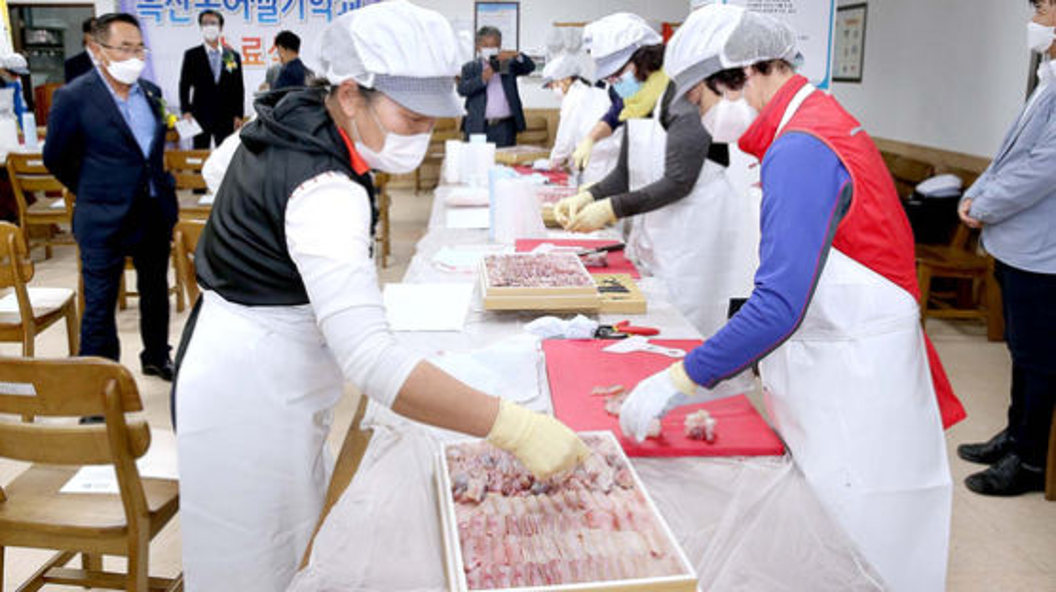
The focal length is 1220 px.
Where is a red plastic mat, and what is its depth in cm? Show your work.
Position in the image: (627, 372)
Edges: (547, 365), (783, 450)
Apparent size = √((783 − 547)² + (450 − 365)²) = 251 px
Real size ≈ 63.3 cm
Distance from the camera = focal length × real size ÷ apparent size = 1220 × 63.3 ÷ 251 = 307.7 cm
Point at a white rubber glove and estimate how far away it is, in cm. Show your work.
Position in the image: (671, 397)
Edges: (620, 414), (749, 372)
Apparent size = √((749 − 620)² + (414 − 372)²) = 136 px
Real size ≈ 31.0 cm
Distance from the camera = focal length × real size ÷ apparent size = 1220 × 31.0 ÷ 136 = 278.1 cm
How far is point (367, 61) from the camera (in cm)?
257.1
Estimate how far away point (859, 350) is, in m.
2.867
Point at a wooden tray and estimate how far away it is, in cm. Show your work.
Position in the image: (538, 295)
Edges: (481, 291), (601, 298)
Apparent size = √((601 − 481)² + (298 − 291)²) = 120 px
Real size ≈ 36.2 cm
Distance from the camera = focal length × real size ÷ apparent size = 1220 × 36.2 ÷ 120 = 368.0 cm
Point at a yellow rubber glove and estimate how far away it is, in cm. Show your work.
Position in the image: (536, 441)
Edges: (496, 420), (582, 462)
Apparent size = √((582 − 496)² + (462 − 420)²) = 96 px
Real size ≈ 19.6 cm
Distance from the camera = focal length × real size ÷ apparent size = 1220 × 19.6 ÷ 96 = 249.1 cm
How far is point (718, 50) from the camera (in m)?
2.930
